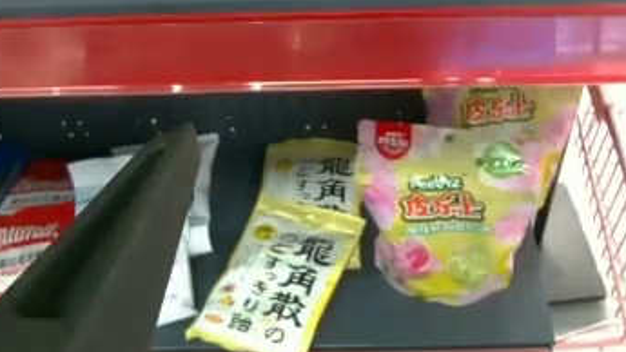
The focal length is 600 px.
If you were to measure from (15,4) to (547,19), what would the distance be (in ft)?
0.89

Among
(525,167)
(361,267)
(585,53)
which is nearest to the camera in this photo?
(585,53)

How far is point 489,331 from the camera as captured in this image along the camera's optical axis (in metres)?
0.61

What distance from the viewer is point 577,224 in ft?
3.77

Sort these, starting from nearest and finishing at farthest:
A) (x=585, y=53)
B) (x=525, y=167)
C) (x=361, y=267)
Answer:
(x=585, y=53) < (x=525, y=167) < (x=361, y=267)

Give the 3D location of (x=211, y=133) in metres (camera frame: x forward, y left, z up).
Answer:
(0.801, 0.131, 0.055)

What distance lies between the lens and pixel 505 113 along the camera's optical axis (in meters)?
0.64

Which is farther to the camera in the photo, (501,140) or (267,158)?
(267,158)

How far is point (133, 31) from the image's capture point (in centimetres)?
31.6

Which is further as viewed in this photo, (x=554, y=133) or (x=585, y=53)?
(x=554, y=133)

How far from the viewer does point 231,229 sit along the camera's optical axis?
725mm

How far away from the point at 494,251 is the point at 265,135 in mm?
347

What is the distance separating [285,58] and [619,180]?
0.36 metres

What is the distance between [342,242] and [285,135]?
0.610 ft

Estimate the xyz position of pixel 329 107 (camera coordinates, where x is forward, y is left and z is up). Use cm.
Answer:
(75.4, -2.1, 8.5)

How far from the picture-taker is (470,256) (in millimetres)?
591

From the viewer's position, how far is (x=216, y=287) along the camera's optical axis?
659 mm

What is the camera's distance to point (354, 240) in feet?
2.23

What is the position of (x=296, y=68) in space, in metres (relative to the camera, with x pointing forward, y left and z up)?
(0.317, 0.008, 0.057)

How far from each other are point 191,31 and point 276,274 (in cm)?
39.0

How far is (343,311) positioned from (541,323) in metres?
0.21

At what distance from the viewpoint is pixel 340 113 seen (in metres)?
0.76
